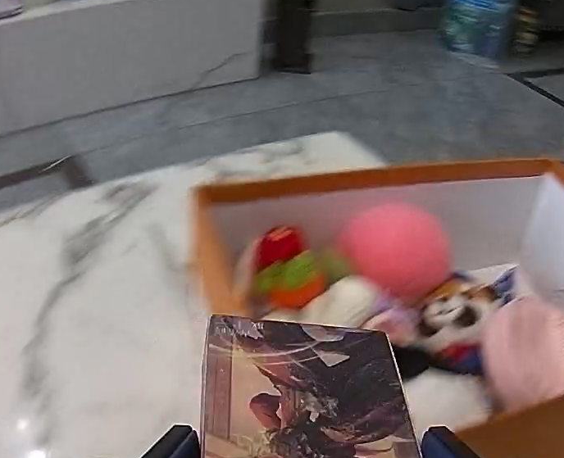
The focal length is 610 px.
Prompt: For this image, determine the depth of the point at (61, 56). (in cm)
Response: 144.3 centimetres

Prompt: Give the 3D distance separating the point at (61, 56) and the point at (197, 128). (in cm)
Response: 40.8 centimetres

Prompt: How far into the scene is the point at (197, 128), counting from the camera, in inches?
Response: 61.6 inches

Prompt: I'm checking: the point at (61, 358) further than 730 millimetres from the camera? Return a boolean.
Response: false

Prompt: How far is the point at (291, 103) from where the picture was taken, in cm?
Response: 172.1 centimetres

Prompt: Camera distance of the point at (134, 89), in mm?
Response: 1623 millimetres

